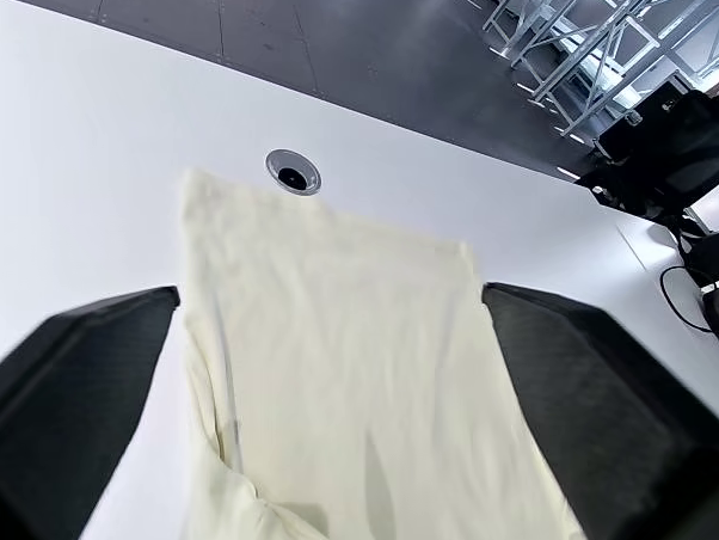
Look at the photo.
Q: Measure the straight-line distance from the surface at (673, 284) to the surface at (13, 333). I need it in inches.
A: 38.9
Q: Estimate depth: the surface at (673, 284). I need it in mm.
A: 736
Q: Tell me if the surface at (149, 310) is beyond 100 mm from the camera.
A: No
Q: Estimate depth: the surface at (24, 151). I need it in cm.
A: 24.7
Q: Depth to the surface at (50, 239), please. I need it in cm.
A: 22.5
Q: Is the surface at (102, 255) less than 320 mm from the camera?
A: Yes
